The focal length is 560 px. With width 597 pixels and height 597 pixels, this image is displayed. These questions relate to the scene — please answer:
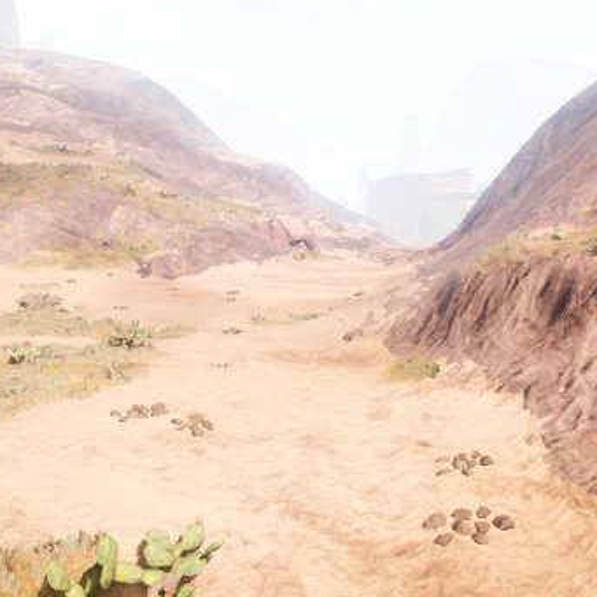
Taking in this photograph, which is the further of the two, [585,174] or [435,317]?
[585,174]

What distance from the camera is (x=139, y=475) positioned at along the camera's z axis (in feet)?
21.3

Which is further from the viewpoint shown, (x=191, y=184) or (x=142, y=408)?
(x=191, y=184)

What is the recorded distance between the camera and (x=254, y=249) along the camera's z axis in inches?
1398

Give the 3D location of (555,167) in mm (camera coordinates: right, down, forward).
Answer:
(10465, -5320, 22235)

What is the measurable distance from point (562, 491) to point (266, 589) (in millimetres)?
3086

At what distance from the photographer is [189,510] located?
18.5 feet

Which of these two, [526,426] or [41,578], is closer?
[41,578]

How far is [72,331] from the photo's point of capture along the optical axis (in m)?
14.9

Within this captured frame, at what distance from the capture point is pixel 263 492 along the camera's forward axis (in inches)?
237

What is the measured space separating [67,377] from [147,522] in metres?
5.80

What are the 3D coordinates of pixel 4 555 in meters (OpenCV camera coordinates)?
(-2.43, 2.14, 4.78)

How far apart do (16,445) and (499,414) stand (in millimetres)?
6284

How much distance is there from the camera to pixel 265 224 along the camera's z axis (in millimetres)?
40135

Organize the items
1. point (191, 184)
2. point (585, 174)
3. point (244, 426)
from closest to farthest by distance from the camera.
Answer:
point (244, 426), point (585, 174), point (191, 184)

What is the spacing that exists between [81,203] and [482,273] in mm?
25472

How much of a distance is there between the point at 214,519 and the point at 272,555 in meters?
0.85

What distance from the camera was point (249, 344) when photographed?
13.5 metres

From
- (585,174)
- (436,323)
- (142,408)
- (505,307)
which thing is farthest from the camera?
(585,174)

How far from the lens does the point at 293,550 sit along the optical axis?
194 inches

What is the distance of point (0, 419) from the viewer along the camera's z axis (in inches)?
331

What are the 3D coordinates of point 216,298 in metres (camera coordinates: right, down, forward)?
(-3.12, 0.00, 21.68)

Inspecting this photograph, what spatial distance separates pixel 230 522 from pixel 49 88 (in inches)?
2594
